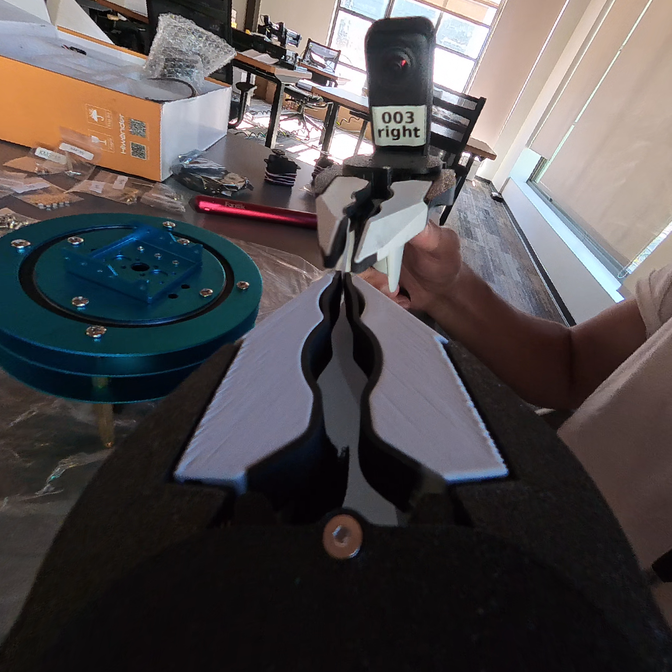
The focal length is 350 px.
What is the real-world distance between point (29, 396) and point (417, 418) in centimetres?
21.3

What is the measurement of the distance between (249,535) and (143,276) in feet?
0.51

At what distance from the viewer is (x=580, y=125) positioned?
10.941 feet

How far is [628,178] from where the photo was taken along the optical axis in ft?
7.53

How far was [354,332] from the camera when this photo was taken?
11.5cm

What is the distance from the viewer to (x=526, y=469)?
0.07 meters

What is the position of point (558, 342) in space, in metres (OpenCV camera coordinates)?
(0.238, 0.005, 0.370)

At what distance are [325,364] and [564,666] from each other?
0.271 ft

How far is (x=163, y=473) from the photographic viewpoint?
67 millimetres

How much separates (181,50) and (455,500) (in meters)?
0.73

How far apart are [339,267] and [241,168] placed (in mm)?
466

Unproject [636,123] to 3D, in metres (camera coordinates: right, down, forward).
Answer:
(2.238, -1.586, 2.419)

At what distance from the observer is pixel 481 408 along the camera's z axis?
0.08m

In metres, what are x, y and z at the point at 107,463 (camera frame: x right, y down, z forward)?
(-0.042, 0.023, 0.069)

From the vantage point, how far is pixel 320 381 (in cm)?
26.1

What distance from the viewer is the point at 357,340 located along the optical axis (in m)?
0.11

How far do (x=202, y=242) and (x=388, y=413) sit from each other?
0.592 feet

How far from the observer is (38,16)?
1.804ft
